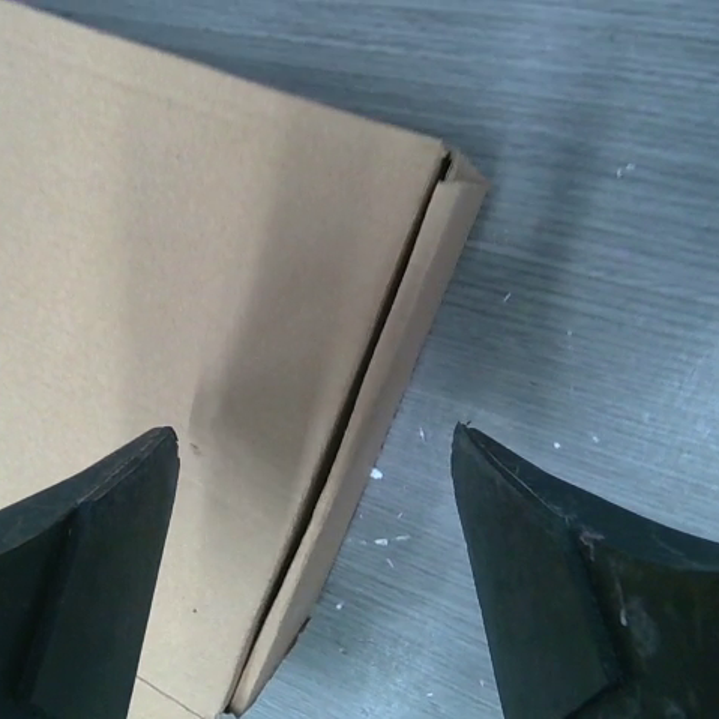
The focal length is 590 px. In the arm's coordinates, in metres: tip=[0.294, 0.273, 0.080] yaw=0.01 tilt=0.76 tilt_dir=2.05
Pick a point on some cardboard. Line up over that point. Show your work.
Cardboard: pixel (113, 239)
Spot straight below the gripper: (309, 436)
Error right in the picture ≈ -0.058 m
Error up in the picture ≈ 0.050 m
Picture right, in the arm's axes = (cos(yaw), sin(yaw)) = (cos(0.01), sin(0.01)) = (1.000, 0.010)
Picture up, in the arm's axes = (-sin(yaw), cos(yaw)) = (-0.010, 1.000)
Move = error right * picture right + error up * picture up = -0.058 * (1.000, 0.010) + 0.050 * (-0.010, 1.000) = (-0.059, 0.049) m
Goal = tip + move = (0.294, 0.273) + (-0.059, 0.049) = (0.235, 0.322) m
Distance to move = sqrt((-0.059)^2 + 0.049^2) = 0.077 m
Lined up already (within 0.02 m)? 0.077 >= 0.02, so no
